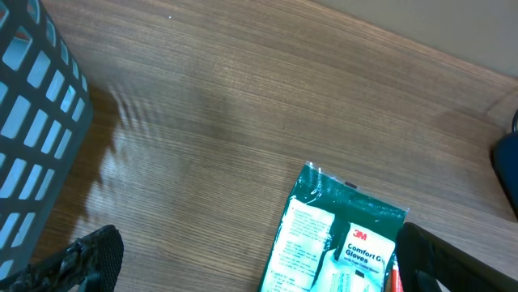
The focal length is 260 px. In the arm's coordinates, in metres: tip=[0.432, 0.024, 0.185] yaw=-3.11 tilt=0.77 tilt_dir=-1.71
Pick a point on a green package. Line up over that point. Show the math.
Green package: pixel (332, 254)
Going straight down, the gripper lands at: (228, 231)
Gap right in the picture ≈ 0.111 m
Gap up in the picture ≈ -0.024 m
Picture right, in the arm's axes = (cos(yaw), sin(yaw)) = (cos(-3.11), sin(-3.11)) = (-1.000, -0.032)
Picture up, in the arm's axes = (-sin(yaw), cos(yaw)) = (0.032, -1.000)
Move = gap right * picture right + gap up * picture up = 0.111 * (-1.000, -0.032) + (-0.024) * (0.032, -1.000) = (-0.112, 0.020) m
New position = tip + move = (0.432, 0.024) + (-0.112, 0.020) = (0.320, 0.044) m
Length of the move = sqrt((-0.112)^2 + 0.020^2) = 0.114 m
Lined up before moving (within 0.02 m)? 0.114 >= 0.02, so no
